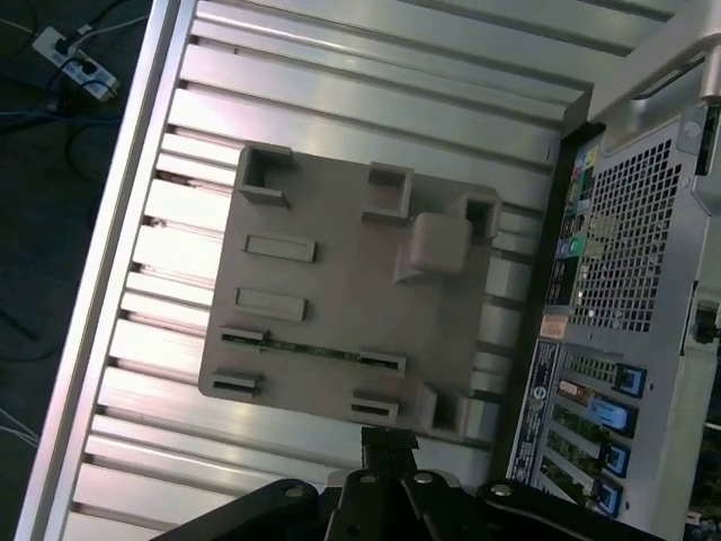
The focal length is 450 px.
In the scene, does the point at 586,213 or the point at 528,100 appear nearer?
the point at 586,213

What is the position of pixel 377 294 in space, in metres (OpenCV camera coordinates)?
(0.016, 0.014, 0.361)

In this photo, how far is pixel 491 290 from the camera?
0.372 m

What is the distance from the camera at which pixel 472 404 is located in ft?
1.208

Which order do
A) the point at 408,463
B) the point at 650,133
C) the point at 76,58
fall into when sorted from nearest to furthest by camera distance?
the point at 408,463 → the point at 650,133 → the point at 76,58

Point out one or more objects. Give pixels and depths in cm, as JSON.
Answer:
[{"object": "grey plastic holder tray", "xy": [337, 272], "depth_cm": 36.1}, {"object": "slatted aluminium table", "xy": [372, 100], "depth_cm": 37.5}]

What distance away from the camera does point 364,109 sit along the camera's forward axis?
0.375 metres

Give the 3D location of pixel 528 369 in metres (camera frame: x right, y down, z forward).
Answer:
(0.136, 0.073, 0.354)

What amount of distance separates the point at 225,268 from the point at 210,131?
117 millimetres

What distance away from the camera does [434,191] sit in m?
0.367

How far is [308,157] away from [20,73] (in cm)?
124.1

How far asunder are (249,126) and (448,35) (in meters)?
0.187

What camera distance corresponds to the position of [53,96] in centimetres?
116.3

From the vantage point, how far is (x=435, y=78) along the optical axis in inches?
14.86

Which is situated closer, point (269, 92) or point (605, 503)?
point (605, 503)

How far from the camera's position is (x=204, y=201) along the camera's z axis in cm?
36.8

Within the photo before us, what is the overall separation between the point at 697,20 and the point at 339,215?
0.247 meters

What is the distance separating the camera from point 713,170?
0.223 metres
